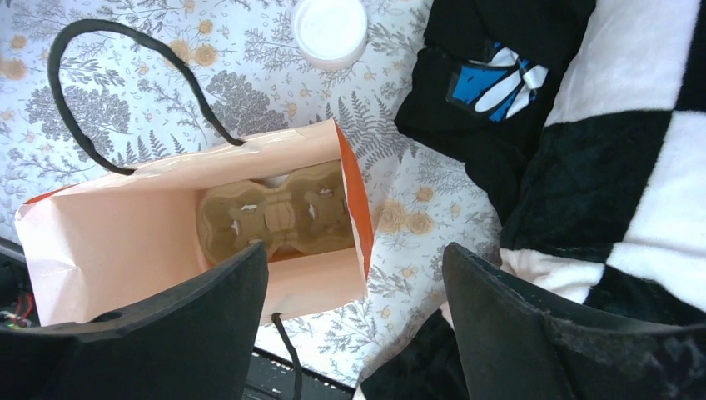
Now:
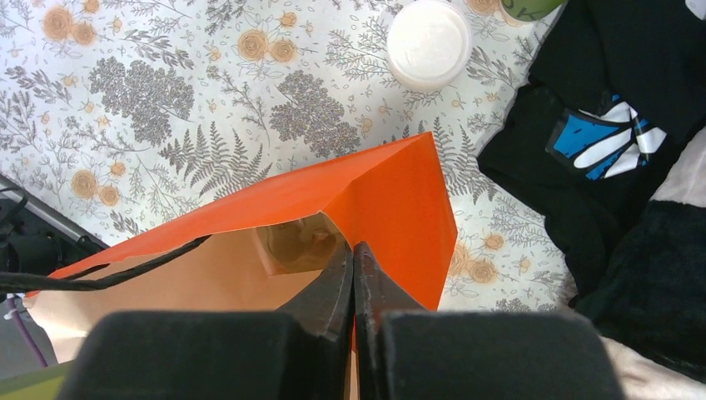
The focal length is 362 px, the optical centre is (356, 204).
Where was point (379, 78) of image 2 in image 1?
[295, 66]
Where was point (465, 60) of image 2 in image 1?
[366, 35]
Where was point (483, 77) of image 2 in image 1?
[387, 49]
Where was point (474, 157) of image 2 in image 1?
[392, 120]
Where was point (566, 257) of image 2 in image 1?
[488, 195]
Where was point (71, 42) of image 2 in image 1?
[3, 79]
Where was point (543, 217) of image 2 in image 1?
[463, 164]
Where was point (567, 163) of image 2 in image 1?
[468, 109]
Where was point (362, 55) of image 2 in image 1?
[277, 47]
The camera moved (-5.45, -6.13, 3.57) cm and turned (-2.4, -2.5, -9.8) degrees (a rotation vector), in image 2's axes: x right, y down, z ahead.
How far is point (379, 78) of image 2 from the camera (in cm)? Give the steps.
Same point in image 1: (295, 66)
Lens distortion: small
With the camera's turn undone = (295, 66) rotated by (2.4, 2.5, 9.8) degrees = (336, 42)
Shift in x = 336 - 379 = -43 px
Pixels from centre = 336 - 356 = -20 px
Depth = (focal length * move right - pixels from centre * move ahead) / shift = (362 * (-5.45) - (-20) * 3.57) / (-43) = (-1972.9 - (-71.4)) / (-43) = -1901.5 / (-43) = 44.2 cm
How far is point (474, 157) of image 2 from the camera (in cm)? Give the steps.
Same point in image 1: (392, 120)
Lens distortion: small
With the camera's turn undone = (392, 120) rotated by (2.4, 2.5, 9.8) degrees = (424, 112)
Shift in x = 424 - 474 = -50 px
Pixels from centre = 424 - 356 = 68 px
Depth = (focal length * move right - pixels from centre * move ahead) / shift = (362 * (-5.45) - 68 * 3.57) / (-50) = (-1972.9 - 242.76) / (-50) = -2215.66 / (-50) = 44.3 cm
